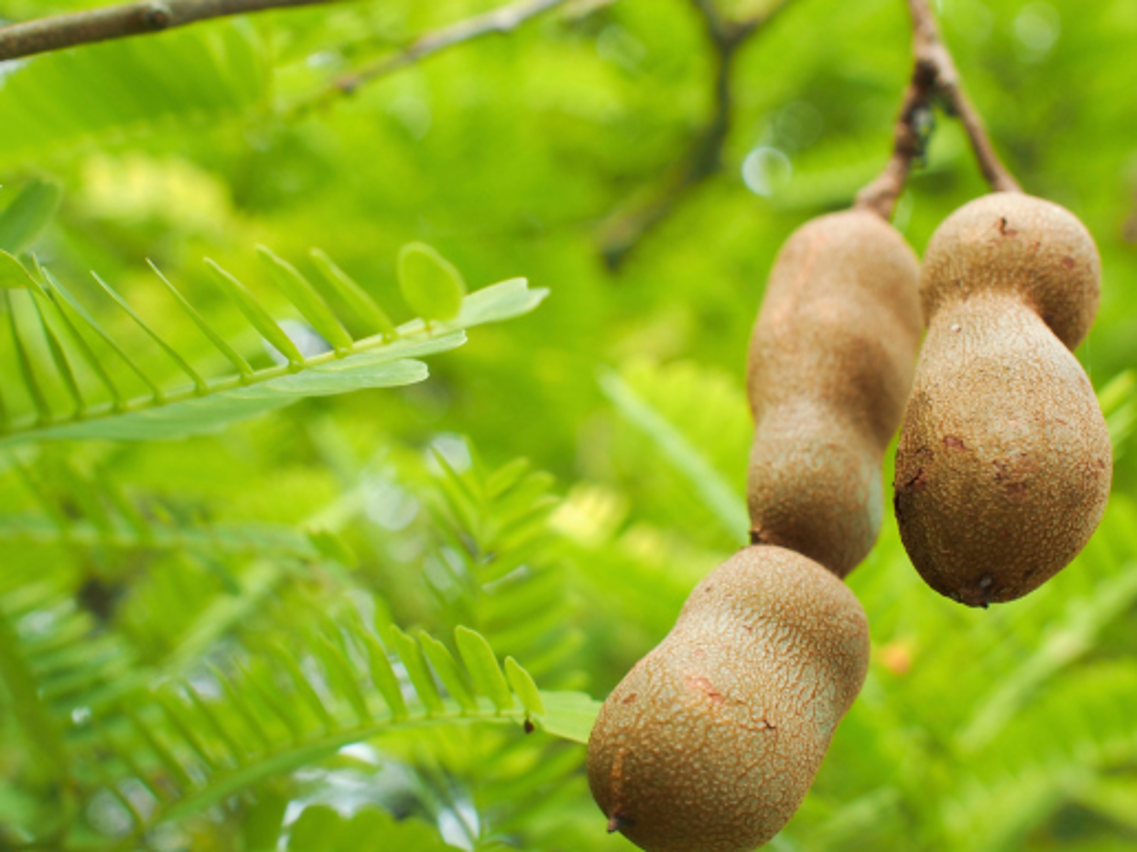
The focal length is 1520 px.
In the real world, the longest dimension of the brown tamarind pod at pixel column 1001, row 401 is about 47 mm.
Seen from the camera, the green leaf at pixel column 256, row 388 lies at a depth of 195 mm.
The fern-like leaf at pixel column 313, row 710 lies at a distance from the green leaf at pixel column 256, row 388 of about 54 mm.
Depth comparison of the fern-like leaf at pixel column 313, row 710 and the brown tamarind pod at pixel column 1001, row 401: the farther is the fern-like leaf.
